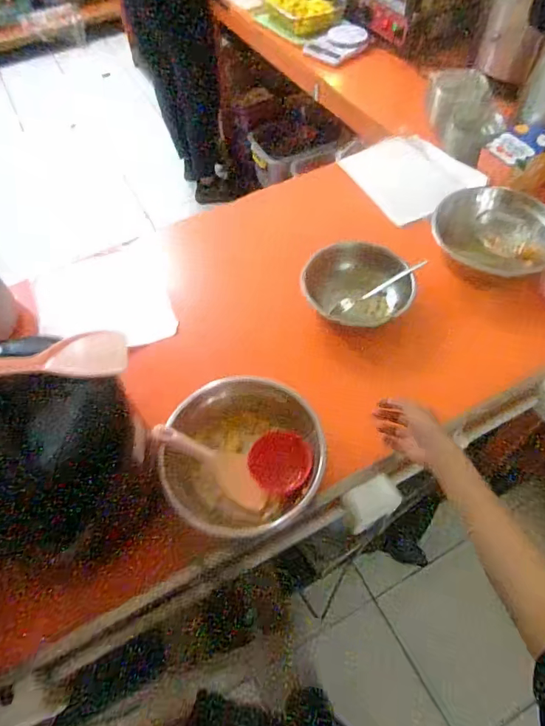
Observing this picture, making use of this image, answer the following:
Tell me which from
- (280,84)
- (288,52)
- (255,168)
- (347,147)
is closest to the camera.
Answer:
(347,147)

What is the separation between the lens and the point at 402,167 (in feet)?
3.482

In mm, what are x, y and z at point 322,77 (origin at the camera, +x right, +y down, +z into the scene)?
(147, -842, 1347)

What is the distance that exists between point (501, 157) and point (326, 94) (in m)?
0.624

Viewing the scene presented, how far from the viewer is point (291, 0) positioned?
139.4 centimetres

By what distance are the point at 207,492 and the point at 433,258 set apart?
59.4 centimetres

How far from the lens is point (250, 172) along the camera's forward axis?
83.63 inches

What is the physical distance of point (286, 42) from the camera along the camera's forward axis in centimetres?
143.5

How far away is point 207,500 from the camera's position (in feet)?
2.129

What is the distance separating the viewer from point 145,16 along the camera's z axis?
185.0 cm

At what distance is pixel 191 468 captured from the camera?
648 mm

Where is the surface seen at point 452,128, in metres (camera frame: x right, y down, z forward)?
(0.410, -0.536, 1.044)

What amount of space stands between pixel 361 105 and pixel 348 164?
12.29 inches

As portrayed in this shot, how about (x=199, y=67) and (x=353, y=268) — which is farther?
(x=199, y=67)

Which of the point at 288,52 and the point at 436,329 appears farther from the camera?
the point at 288,52

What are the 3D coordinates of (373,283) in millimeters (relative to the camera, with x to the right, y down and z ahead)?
(181, -142, 821)

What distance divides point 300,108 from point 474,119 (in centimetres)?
106.8

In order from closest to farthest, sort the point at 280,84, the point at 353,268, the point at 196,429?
the point at 196,429, the point at 353,268, the point at 280,84

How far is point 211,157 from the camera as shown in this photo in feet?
7.046

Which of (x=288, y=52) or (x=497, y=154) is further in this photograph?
(x=288, y=52)

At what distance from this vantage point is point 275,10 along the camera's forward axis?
1.459 meters

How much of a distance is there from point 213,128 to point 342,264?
1601 mm

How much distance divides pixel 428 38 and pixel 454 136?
17.59 inches
